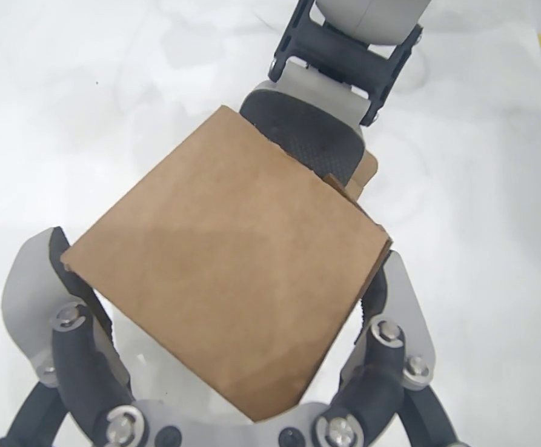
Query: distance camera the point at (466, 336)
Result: 0.207 m
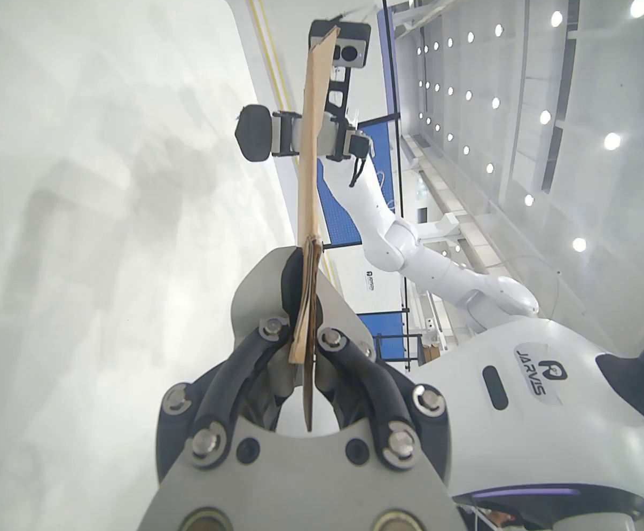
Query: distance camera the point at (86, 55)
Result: 0.205 m
